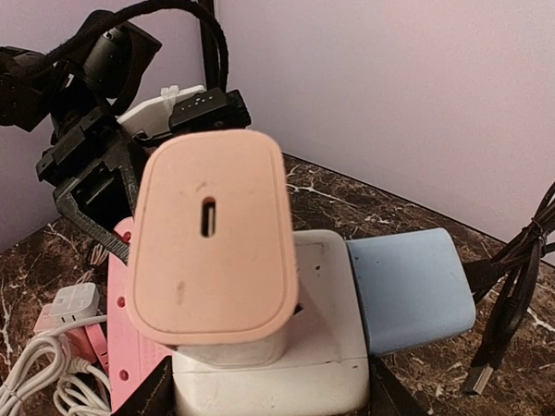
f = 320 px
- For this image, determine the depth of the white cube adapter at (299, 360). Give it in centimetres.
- around 7.8 cm
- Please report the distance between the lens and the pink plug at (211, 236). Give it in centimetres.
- around 5.4 cm
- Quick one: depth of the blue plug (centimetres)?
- around 9.9 cm
